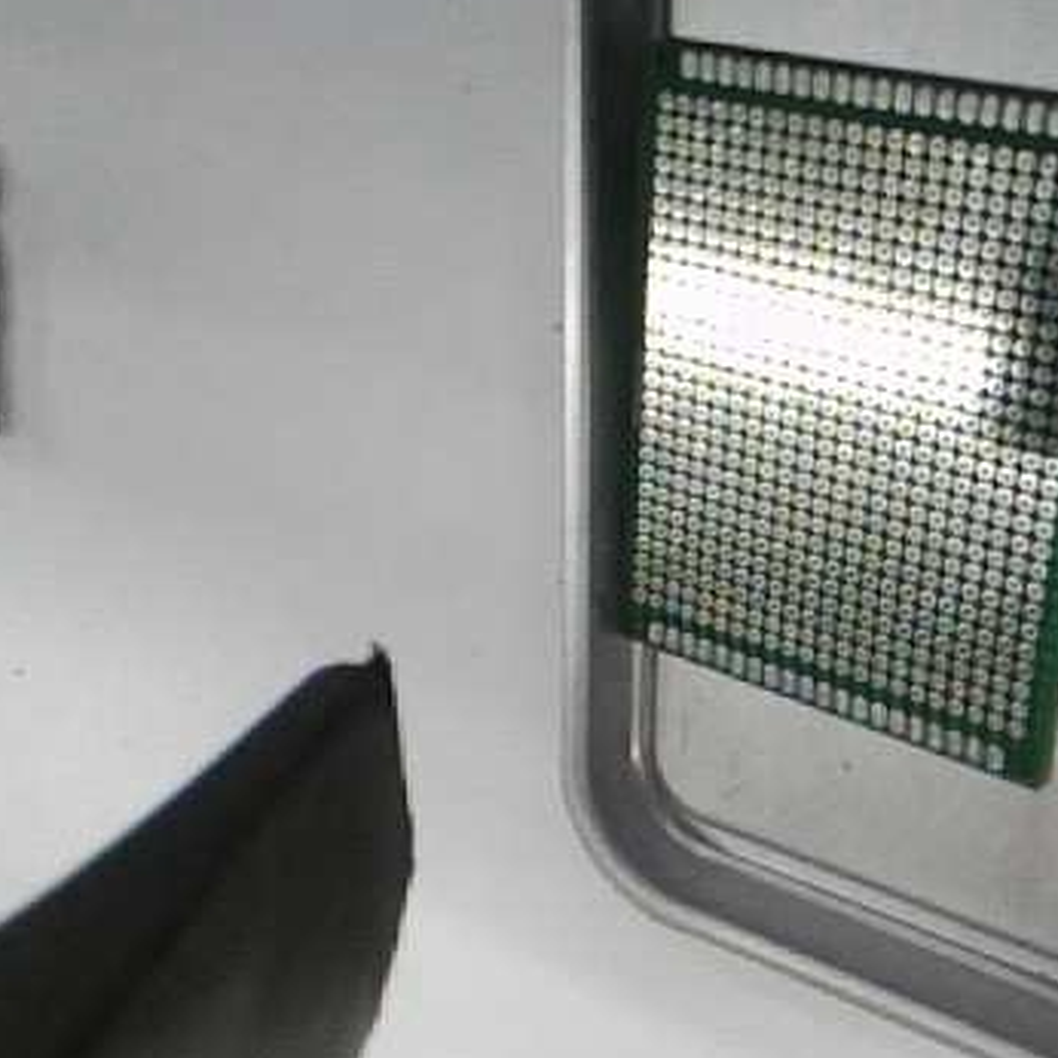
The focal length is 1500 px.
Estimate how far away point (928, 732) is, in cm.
18.3
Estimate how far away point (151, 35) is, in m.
0.228
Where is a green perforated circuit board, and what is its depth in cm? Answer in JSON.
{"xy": [897, 258], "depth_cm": 16.9}
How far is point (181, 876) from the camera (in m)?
0.083
